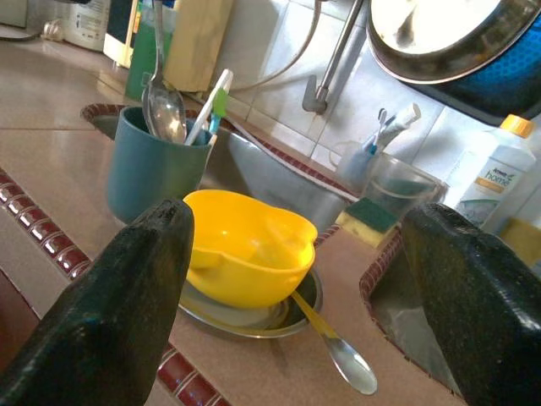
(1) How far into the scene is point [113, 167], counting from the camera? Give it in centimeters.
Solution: That's 28.7 cm.
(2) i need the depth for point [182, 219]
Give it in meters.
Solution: The camera is 0.090 m from point [182, 219].
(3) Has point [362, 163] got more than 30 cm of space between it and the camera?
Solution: Yes
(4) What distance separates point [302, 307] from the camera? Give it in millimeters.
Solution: I'd estimate 252 mm.
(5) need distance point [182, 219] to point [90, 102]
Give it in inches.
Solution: About 21.9 in apart.
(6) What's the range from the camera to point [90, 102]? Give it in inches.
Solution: Point [90, 102] sits about 21.6 in away.
